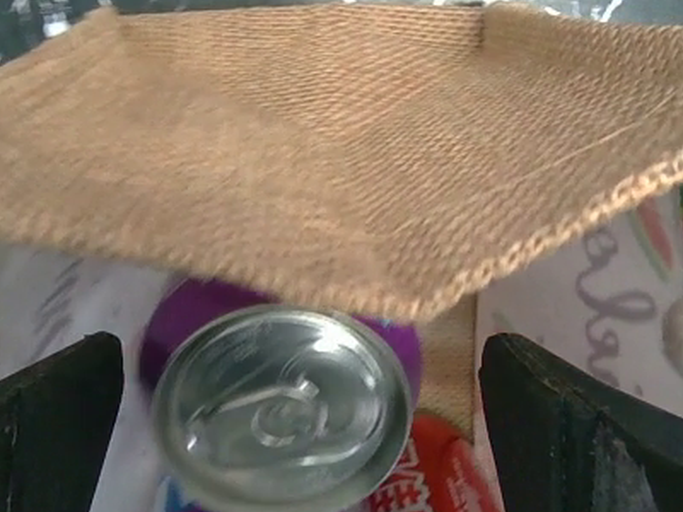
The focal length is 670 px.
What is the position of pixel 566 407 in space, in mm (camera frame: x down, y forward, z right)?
(23, 100, 34)

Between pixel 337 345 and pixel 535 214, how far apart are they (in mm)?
55

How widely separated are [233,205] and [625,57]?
0.075 meters

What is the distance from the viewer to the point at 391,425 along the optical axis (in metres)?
0.143

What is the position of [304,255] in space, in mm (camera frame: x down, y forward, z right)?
(0, 96, -5)

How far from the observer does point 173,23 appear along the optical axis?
0.689 feet

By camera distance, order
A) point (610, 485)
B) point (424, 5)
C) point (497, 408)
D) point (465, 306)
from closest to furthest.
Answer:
1. point (610, 485)
2. point (497, 408)
3. point (424, 5)
4. point (465, 306)

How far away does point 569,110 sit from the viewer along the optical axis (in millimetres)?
121

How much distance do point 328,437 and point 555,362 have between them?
0.165 ft

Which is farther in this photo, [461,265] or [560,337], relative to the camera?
[560,337]

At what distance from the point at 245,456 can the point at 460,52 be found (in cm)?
13.6

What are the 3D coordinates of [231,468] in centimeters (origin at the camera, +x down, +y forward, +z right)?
(4.5, 14.2, -2.3)

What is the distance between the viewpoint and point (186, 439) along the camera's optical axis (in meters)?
0.139

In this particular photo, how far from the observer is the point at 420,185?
121 mm

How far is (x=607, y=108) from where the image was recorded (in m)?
0.112

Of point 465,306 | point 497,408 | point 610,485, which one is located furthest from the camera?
point 465,306

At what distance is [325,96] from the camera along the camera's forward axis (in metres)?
0.195

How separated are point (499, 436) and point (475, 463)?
5.03 inches

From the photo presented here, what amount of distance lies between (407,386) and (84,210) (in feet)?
0.258

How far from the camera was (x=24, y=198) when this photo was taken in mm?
89

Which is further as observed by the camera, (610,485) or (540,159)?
(540,159)

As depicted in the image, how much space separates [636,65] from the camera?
11.6 cm

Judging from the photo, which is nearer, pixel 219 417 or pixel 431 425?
pixel 219 417
